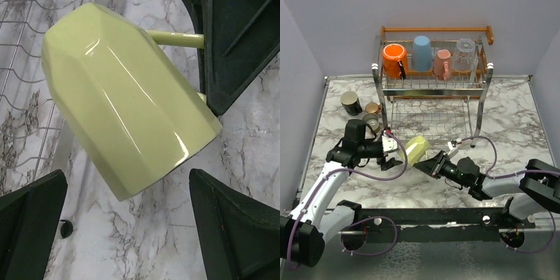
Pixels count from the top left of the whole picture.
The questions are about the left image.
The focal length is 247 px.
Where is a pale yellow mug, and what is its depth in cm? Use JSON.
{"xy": [124, 110], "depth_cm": 13.1}
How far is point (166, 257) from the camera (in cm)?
28.0
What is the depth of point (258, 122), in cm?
29.8
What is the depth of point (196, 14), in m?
0.177
